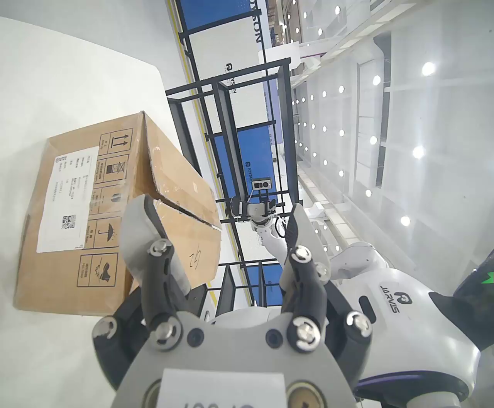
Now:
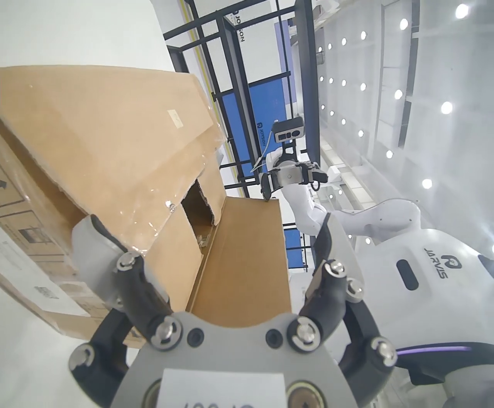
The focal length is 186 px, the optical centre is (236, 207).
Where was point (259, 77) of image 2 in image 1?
[247, 123]
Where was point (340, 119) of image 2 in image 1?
[322, 160]
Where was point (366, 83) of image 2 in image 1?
[344, 130]
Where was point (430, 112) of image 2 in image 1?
[404, 156]
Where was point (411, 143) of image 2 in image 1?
[388, 183]
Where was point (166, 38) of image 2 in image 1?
[167, 93]
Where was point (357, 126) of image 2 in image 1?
[337, 167]
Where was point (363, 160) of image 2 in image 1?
[345, 198]
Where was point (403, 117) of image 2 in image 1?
[378, 160]
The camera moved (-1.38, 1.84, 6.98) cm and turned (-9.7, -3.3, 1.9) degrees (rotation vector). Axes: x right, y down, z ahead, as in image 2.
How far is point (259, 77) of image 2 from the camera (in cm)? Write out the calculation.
In image 1: (247, 123)
Lens distortion: small
With the camera's turn undone = (247, 123) rotated by (9.7, 3.3, -1.9) degrees = (256, 80)
Parallax in x = 256 - 259 = -3 px, too small to triangulate
Estimated depth ≈ 257.3 cm
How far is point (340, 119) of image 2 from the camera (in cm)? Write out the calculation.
In image 1: (322, 160)
Lens distortion: small
With the camera's turn undone = (322, 160) rotated by (9.7, 3.3, -1.9) degrees = (339, 119)
Parallax in x = 339 - 340 = -1 px, too small to triangulate
Estimated depth ≈ 539.7 cm
